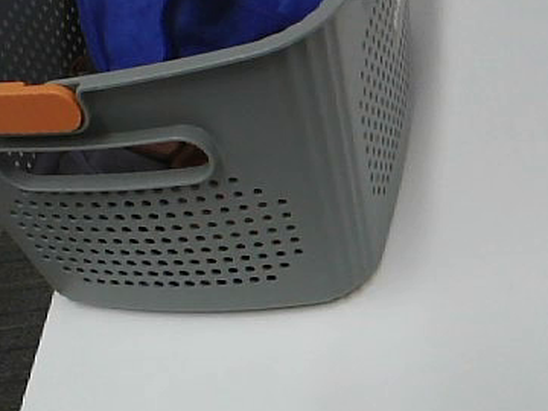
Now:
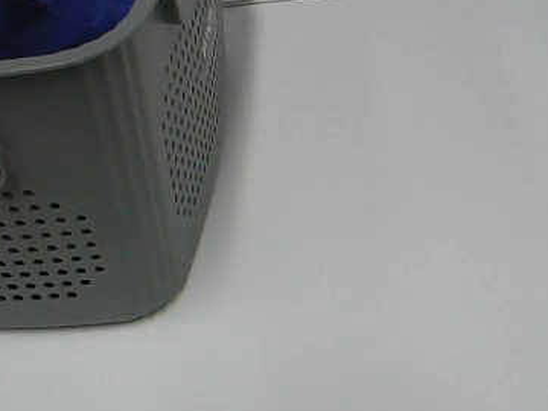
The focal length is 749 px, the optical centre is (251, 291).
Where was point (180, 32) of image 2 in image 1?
[374, 6]
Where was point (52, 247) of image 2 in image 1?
[254, 231]
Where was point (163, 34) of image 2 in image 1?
[360, 9]
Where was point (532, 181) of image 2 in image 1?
out of view
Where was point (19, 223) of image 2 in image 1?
[223, 209]
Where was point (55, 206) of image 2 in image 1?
[258, 191]
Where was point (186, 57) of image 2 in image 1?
[379, 31]
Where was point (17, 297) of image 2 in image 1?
[221, 282]
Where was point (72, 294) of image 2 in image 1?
[271, 277]
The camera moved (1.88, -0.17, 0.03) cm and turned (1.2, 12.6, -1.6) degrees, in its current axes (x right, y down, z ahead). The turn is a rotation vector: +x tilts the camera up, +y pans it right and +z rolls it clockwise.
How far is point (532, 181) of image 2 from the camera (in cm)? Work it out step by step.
In image 1: out of view, so can't triangulate
Depth ~ 52.2 cm
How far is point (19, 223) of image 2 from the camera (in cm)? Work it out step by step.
In image 1: (223, 209)
Lens distortion: small
With the camera's turn undone = (223, 209) rotated by (-1.2, -12.6, 1.6) degrees = (56, 219)
Parallax in x = 56 - 19 = 37 px
Pixels from centre = 56 - 251 = -195 px
Depth = (focal length * move right - pixels from centre * move ahead) / parallax = (749 * 1.88 - (-195) * 0.03) / 37 = (1408.12 - (-5.85)) / 37 = 1413.97 / 37 = 38.2 cm
